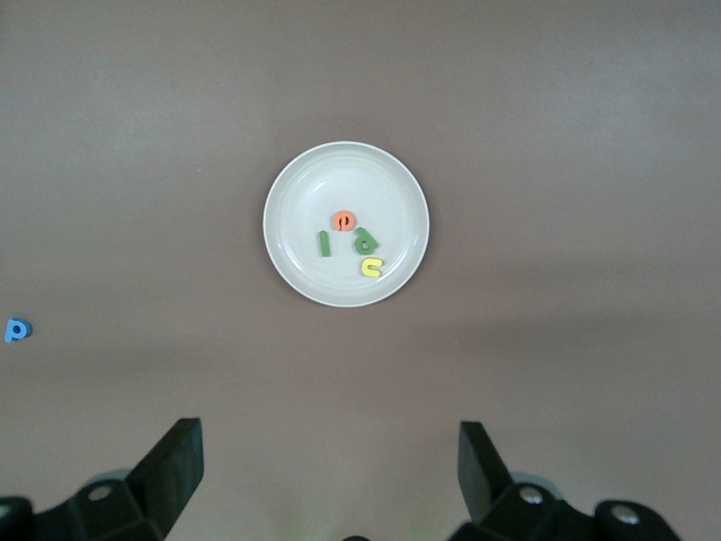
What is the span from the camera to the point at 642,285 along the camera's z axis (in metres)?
0.56

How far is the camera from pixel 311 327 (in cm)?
57.4

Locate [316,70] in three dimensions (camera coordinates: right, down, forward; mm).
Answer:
(-55, -236, 507)

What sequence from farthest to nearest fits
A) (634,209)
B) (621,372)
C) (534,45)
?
1. (621,372)
2. (634,209)
3. (534,45)

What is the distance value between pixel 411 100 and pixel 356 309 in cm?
26.5

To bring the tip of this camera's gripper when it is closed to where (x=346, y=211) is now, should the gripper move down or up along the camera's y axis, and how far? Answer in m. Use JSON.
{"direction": "up", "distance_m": 0.134}

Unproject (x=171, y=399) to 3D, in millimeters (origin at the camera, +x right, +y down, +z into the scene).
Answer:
(-264, 175, 597)

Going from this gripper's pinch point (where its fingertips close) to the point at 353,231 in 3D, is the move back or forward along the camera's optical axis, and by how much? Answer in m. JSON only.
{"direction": "forward", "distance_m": 0.379}

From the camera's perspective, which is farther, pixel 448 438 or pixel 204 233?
pixel 448 438

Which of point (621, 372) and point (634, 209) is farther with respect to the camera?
point (621, 372)

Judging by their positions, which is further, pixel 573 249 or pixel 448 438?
pixel 448 438

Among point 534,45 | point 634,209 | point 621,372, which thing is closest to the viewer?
point 534,45

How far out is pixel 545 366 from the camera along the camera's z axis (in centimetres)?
58.4

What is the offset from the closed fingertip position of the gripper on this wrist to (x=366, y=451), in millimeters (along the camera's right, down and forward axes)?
(16, 193, 449)

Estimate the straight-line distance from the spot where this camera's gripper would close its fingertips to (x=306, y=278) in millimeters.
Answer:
392

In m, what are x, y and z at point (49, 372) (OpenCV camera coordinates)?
(-0.428, 0.137, 0.588)

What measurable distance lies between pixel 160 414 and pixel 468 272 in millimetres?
462

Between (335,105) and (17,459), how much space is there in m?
0.66

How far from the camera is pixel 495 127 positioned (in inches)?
20.50

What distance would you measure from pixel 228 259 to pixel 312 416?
0.24m

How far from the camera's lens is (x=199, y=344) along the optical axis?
1.901ft

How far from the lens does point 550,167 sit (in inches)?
20.88

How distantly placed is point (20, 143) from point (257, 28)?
0.32 metres

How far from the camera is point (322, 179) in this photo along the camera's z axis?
52.9cm

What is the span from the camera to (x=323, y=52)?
503mm

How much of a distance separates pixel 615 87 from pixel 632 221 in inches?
6.43

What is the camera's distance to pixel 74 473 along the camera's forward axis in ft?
2.04
